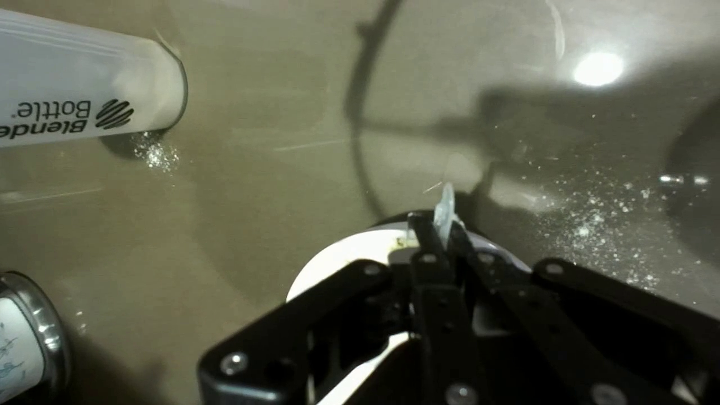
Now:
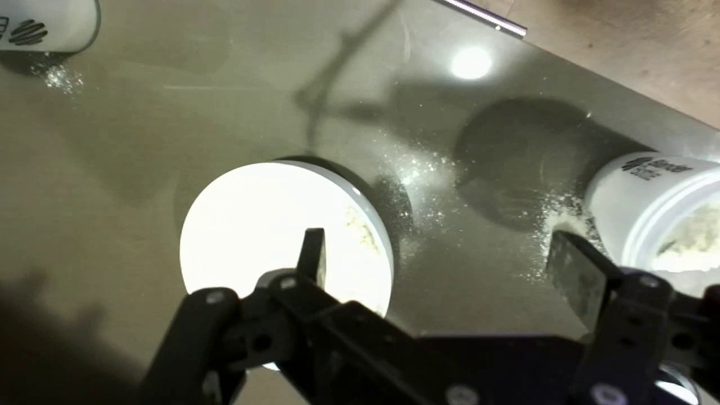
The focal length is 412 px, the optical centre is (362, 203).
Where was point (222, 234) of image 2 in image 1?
hidden
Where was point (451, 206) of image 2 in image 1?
[668, 264]
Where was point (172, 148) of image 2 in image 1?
[269, 217]
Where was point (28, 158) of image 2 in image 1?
[140, 243]
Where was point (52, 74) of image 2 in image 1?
[151, 154]
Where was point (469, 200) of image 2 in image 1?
[702, 252]
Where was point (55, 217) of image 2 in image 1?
[166, 302]
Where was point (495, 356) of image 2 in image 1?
on the gripper
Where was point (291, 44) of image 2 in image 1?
[393, 69]
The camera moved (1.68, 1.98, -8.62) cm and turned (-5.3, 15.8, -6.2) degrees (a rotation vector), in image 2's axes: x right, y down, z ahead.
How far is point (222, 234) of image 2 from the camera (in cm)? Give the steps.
Match in image 1: hidden, so can't triangulate
Estimated depth ≈ 31.6 cm
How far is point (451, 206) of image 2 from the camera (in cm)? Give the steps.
Match in image 1: (668, 264)
Lens distortion: small
With the camera's turn undone = (668, 264) rotated by (5.3, -15.8, 6.2) degrees = (512, 242)
Shift in x = 512 - 451 = 61 px
Pixels from centre = 512 - 362 = 150 px
Depth = (focal length * move right - pixels from centre * move ahead) / shift = (412 * 1.68 - 150 * (-8.62)) / 61 = (692.16 - (-1293)) / 61 = 1985.16 / 61 = 32.5 cm
